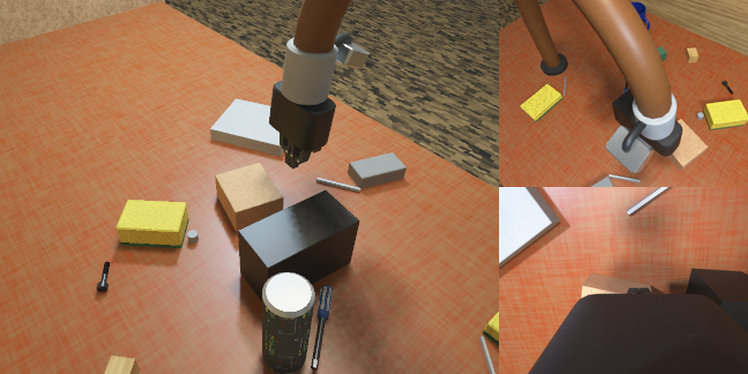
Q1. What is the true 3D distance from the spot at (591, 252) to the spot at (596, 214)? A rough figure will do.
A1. 2 inches

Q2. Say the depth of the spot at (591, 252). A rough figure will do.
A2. 9 inches

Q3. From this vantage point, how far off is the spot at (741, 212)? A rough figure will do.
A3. 8 inches

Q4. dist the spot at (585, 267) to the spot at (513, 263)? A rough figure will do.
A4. 4 inches

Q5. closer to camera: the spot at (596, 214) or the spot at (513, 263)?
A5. the spot at (596, 214)

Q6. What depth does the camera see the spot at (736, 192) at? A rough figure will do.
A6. 8 inches

